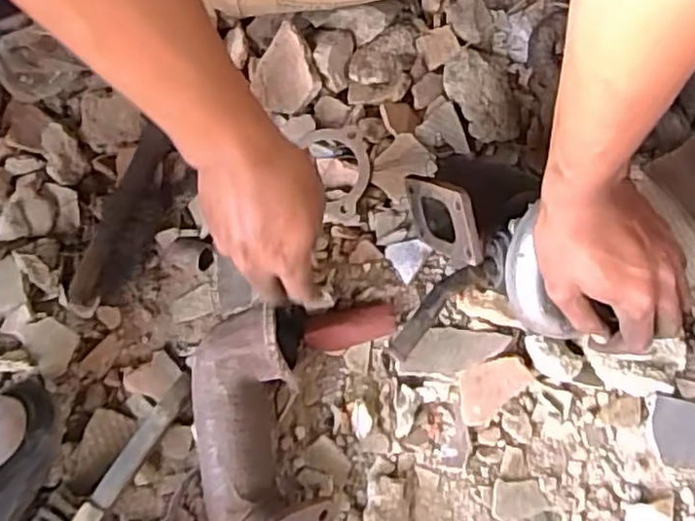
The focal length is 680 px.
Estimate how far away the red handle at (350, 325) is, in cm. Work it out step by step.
Opposite edges: (303, 336), (398, 320)
True size ≈ 8.9 cm
Size in the image = sqrt((398 - 303)^2 + (336 - 320)^2) = 96 px
Depth = focal length * true size / size in the image = 680 * 8.9 / 96 = 63.0 cm
